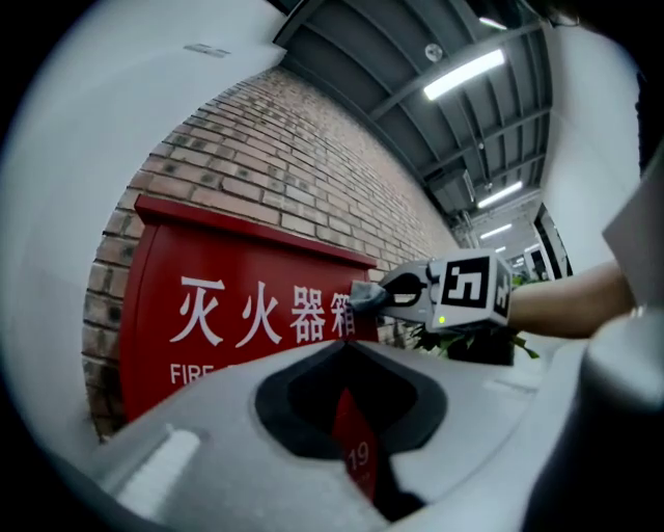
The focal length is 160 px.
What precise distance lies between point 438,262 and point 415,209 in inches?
65.10

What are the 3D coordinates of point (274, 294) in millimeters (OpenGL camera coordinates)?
(-71, -35, -167)

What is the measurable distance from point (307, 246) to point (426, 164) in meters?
3.254

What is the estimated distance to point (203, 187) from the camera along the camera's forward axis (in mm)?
304

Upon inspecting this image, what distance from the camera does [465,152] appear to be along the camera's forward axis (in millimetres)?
1866

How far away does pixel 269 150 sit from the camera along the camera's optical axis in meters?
0.481

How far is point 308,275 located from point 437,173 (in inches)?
135.33

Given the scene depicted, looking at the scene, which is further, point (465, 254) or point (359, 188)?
point (359, 188)

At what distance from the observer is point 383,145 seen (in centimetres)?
176.1

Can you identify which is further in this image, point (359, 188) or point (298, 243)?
point (359, 188)

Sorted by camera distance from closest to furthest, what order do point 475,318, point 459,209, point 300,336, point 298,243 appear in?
point 475,318 < point 300,336 < point 298,243 < point 459,209

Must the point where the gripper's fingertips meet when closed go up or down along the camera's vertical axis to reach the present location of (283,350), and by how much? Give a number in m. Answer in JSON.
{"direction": "down", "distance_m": 0.041}

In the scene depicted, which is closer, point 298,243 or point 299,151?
point 298,243

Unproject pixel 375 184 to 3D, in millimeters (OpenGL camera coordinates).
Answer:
(255, 548, -1003)

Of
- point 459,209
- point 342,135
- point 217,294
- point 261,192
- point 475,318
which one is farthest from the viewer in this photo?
point 459,209

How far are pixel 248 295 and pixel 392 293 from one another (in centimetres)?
22.2

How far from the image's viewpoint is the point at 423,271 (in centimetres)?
21.4

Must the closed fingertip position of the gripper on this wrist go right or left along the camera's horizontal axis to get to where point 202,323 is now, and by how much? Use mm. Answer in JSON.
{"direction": "left", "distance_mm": 131}

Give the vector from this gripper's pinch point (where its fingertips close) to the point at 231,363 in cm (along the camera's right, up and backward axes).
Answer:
(-10.7, -4.0, -0.6)

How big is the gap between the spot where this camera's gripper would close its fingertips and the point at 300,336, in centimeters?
8.6

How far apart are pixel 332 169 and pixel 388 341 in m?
0.819

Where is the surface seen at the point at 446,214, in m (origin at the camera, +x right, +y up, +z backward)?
(2.604, 1.182, -3.246)

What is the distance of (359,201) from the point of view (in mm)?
775

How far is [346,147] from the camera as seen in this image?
3.042 ft

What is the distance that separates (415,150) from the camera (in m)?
2.121

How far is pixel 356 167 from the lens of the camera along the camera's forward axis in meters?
0.904

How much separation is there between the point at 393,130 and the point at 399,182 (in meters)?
1.177
